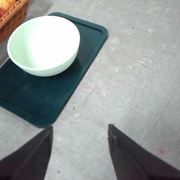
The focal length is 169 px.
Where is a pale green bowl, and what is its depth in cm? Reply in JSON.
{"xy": [43, 42], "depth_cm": 36.4}
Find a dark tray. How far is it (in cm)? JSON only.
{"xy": [50, 97], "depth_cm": 32.0}
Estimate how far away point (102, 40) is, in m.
0.38
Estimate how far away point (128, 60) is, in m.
0.35
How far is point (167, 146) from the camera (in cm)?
27.1
